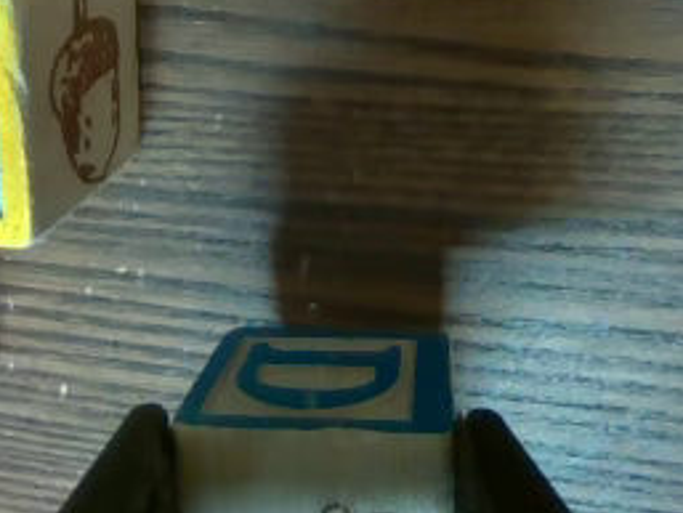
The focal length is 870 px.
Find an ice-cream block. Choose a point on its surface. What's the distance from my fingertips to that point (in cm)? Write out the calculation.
Where the fingertips would meet: pixel (344, 457), depth ≈ 9.5 cm
Ice-cream block: pixel (314, 418), depth ≈ 8.6 cm
Forward = object depth - fingertip depth = 8.6 - 9.5 = -0.9 cm
Right of the fingertips ≈ -0.3 cm
Down from the fingertips ≈ -0.7 cm
Total distance = √(forward² + right² + down²) = √((-0.9)² + (-0.3)² + (-0.7)²) = 1.2 cm
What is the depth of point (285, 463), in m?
0.08
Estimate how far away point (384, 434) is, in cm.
8.3
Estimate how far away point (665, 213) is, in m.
0.11
